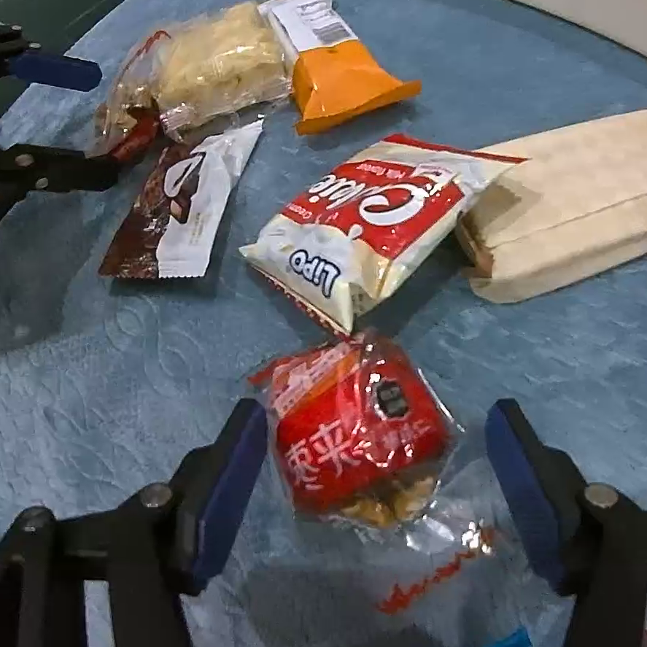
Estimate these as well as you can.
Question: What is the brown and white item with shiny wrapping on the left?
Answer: a small snack packet

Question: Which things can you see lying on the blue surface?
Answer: Several wrapped snacks, including red, orange, and brown-and-white packets, and a long beige object are on the blue surface.

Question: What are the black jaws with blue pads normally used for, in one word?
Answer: gripping

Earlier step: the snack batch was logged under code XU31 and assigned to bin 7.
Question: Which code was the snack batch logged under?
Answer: XU31

Question: Determine the physical width of the red snack packet at [361, 438].
Answer: 4.3 centimetres.

